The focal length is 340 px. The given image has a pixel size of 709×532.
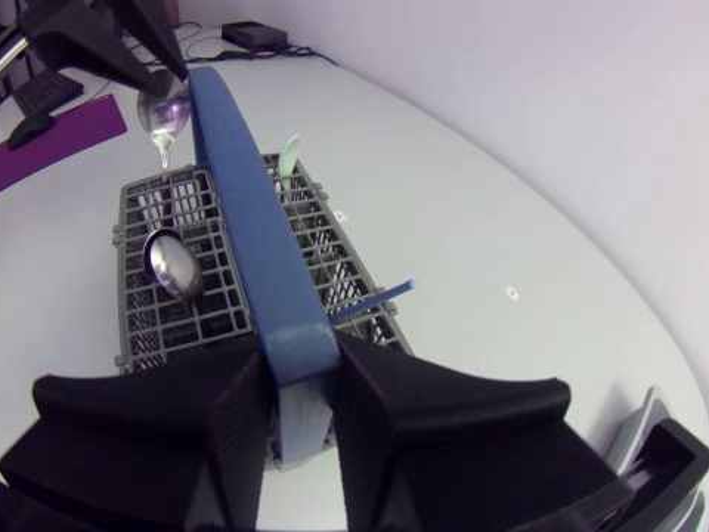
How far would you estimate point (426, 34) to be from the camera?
564 mm

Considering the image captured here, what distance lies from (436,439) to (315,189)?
223mm

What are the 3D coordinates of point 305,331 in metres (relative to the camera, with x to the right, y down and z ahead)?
(-0.012, 0.016, 0.081)

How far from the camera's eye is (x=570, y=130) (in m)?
0.456

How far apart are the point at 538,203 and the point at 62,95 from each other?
1.066 metres

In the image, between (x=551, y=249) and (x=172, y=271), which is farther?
(x=551, y=249)

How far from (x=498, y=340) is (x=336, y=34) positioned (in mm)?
815

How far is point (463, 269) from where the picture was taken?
39.1 centimetres

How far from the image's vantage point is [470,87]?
564mm

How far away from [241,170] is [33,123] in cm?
72.6

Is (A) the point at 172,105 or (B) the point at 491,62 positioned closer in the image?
(A) the point at 172,105

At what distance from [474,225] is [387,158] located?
17.4 cm

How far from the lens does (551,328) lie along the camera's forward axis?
359 mm

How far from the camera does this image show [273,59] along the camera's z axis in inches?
29.89

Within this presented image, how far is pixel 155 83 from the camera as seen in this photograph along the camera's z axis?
5.14 inches

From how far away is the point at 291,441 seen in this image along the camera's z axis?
0.104m

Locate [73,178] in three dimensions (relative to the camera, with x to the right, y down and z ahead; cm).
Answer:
(-42.6, -13.3, 36.8)

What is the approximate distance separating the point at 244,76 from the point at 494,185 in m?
0.593

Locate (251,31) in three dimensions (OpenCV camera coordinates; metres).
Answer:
(-0.276, -0.683, 0.771)

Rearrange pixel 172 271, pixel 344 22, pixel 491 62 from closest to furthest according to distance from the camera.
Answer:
pixel 172 271, pixel 491 62, pixel 344 22

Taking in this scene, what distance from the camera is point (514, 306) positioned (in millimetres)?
369

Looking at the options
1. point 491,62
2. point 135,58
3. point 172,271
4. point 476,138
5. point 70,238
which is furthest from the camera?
point 476,138

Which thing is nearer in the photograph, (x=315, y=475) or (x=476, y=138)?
(x=315, y=475)
